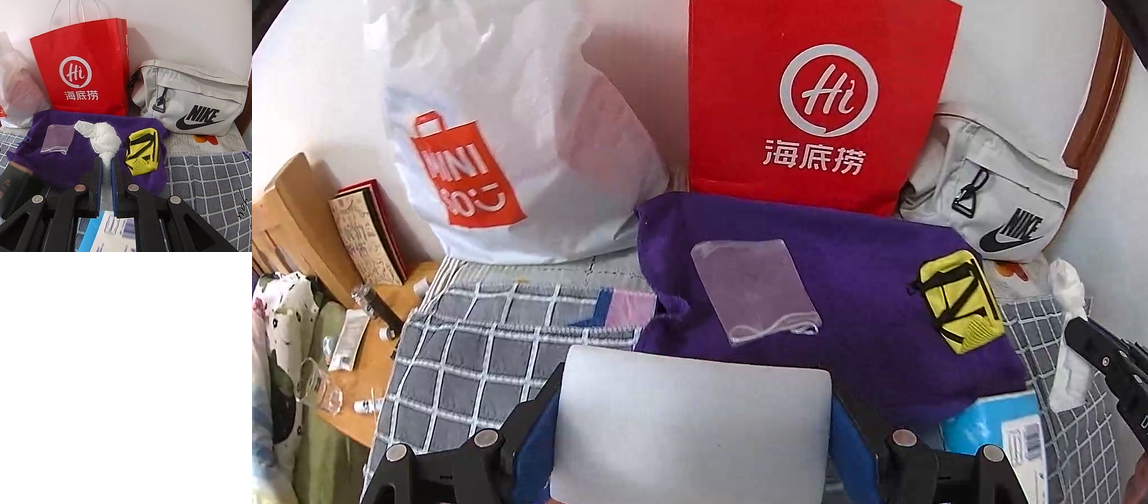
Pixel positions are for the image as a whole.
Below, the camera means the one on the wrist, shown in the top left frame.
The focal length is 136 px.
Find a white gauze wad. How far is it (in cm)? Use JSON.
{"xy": [106, 141], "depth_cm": 12.3}
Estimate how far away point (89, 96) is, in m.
0.342
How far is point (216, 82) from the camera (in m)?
0.235
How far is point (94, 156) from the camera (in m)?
0.303
